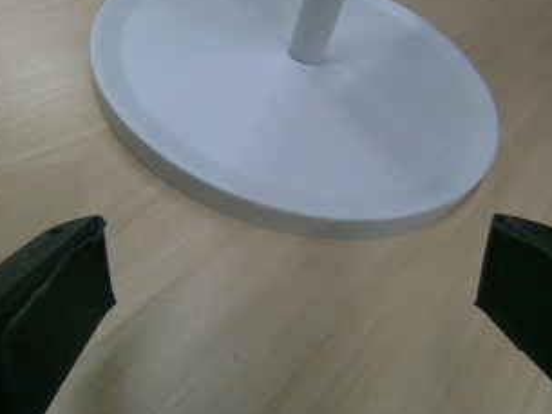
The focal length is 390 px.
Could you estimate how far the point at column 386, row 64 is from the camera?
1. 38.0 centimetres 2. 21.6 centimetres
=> 2
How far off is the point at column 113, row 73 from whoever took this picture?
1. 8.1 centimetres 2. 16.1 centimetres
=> 2
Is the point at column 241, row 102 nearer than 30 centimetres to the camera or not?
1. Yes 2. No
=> 1
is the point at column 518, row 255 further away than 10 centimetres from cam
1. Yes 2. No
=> 2
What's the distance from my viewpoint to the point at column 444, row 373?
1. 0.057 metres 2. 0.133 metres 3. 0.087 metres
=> 2
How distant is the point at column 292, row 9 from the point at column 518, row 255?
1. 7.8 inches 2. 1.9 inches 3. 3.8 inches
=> 1
